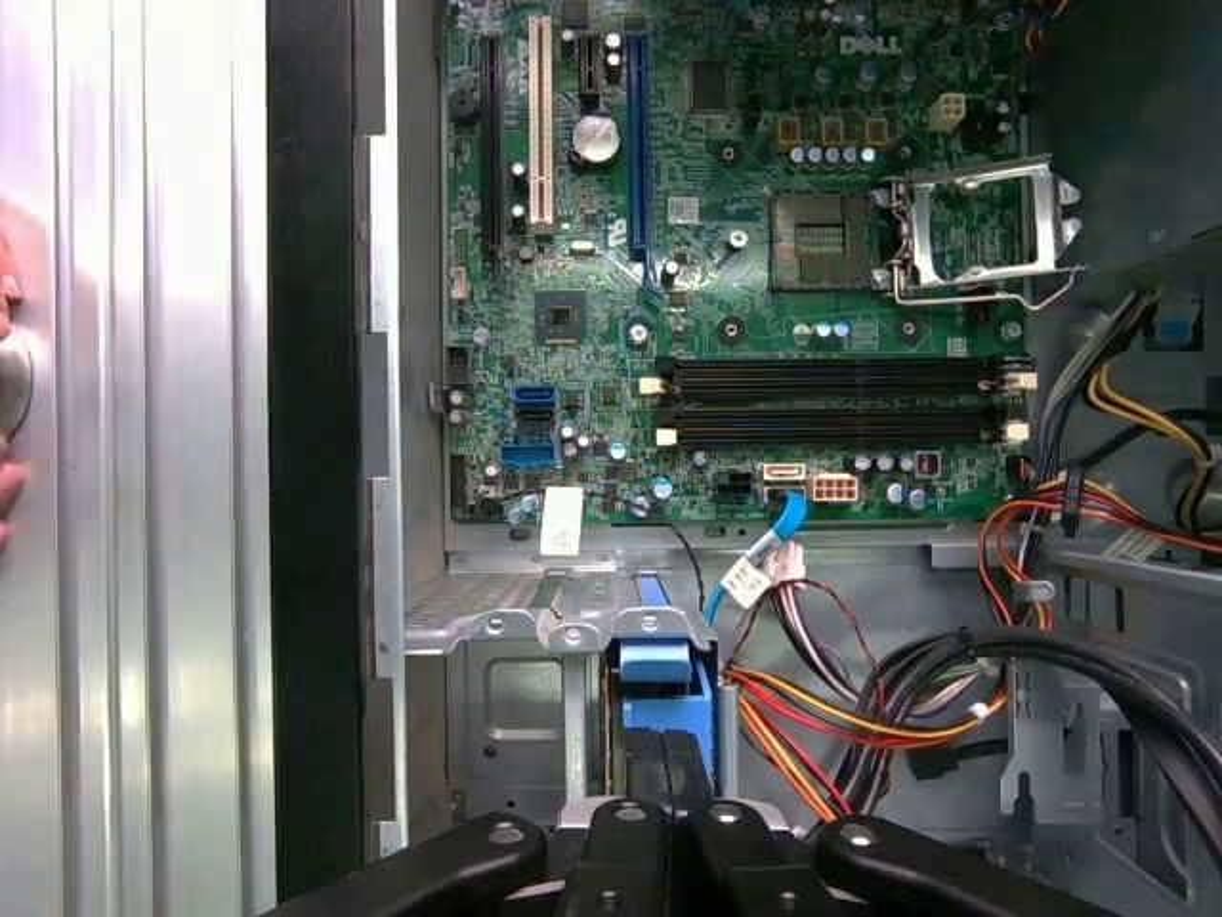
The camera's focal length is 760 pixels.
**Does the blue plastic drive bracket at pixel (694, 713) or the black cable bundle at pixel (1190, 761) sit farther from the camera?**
the black cable bundle

